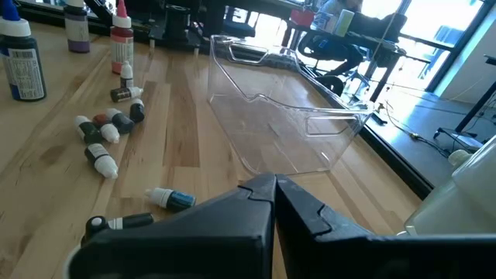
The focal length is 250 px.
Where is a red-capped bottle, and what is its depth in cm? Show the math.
Location: (121, 31)
Edge pixels: (111, 36), (132, 36)
Size in pixels = 132 - 111 = 21 px
Physical size ~ 3.5 cm
Depth = focal length * physical size / size in pixels = 250 * 3.5 / 21 = 41.7 cm
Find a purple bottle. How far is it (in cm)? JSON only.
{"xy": [74, 14], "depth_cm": 44.0}
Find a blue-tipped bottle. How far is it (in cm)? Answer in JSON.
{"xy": [18, 43], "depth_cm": 28.4}
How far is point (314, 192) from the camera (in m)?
0.320
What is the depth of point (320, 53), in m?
2.938
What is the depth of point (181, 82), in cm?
48.5
